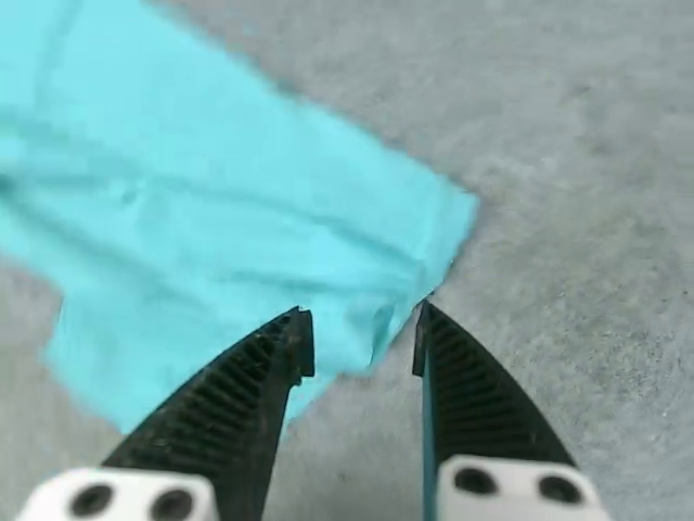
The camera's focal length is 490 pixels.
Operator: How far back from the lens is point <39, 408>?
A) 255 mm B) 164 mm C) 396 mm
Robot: A
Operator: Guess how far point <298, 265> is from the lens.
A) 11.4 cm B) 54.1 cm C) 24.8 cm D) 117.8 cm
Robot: C
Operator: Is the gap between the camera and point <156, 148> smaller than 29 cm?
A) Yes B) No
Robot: A
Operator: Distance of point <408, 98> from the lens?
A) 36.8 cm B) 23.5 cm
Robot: B
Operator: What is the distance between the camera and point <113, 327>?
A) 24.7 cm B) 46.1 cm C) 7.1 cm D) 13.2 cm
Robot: A
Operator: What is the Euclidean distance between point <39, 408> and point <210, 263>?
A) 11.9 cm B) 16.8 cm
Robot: A
